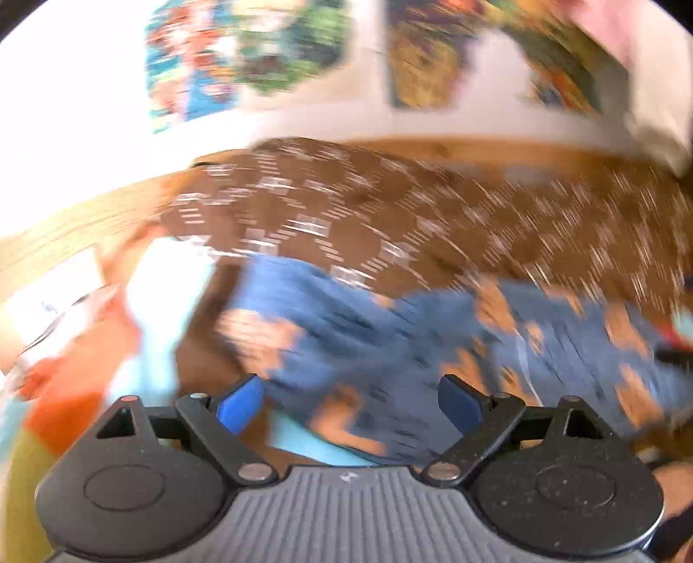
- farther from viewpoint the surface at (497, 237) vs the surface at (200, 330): the surface at (497, 237)
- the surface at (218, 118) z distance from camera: 60.3 cm
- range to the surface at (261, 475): 6.1 cm
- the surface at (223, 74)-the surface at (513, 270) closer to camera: the surface at (513, 270)
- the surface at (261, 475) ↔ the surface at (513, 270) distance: 40.4 cm
